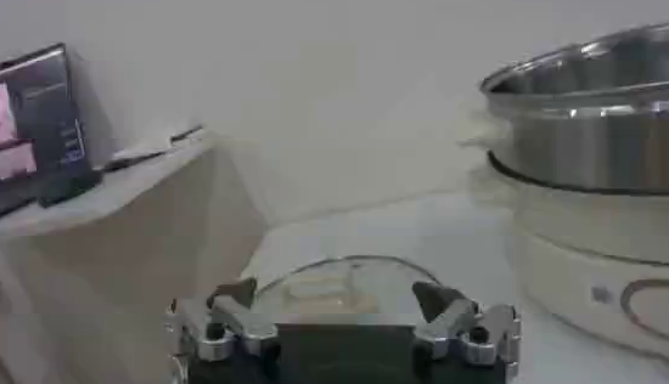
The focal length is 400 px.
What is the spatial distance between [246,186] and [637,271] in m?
0.662

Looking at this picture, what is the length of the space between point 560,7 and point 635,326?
0.480 metres

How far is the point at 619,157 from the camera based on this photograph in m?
0.276

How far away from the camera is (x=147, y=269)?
37.24 inches

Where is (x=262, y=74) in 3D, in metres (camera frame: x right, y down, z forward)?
(-0.134, -0.216, 0.730)

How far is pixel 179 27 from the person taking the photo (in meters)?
0.723

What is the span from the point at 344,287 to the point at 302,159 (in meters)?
0.326

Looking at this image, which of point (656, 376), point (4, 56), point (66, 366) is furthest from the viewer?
point (66, 366)

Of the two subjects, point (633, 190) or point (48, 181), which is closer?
point (633, 190)

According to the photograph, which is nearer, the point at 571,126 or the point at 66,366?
the point at 571,126

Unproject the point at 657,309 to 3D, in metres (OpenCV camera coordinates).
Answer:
(0.243, 0.088, 0.313)

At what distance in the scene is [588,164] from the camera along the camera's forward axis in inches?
11.52

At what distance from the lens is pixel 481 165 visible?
0.424m

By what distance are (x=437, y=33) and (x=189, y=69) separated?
17.90 inches

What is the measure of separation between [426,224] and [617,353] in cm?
31.1

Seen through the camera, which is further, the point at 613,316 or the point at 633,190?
the point at 613,316

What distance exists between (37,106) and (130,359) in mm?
702

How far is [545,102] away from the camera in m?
0.299

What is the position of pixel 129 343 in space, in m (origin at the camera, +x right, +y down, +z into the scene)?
(-0.553, 0.409, 1.055)

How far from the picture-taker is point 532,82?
460 millimetres

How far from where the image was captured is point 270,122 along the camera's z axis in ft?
2.500

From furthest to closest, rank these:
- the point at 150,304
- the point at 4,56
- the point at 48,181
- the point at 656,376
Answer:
1. the point at 150,304
2. the point at 4,56
3. the point at 48,181
4. the point at 656,376

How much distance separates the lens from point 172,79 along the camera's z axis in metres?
0.762
